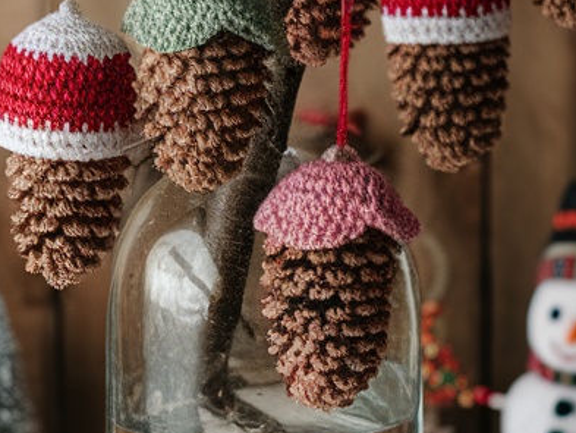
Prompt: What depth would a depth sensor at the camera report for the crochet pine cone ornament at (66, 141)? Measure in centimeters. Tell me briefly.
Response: Roughly 93.1 centimeters.

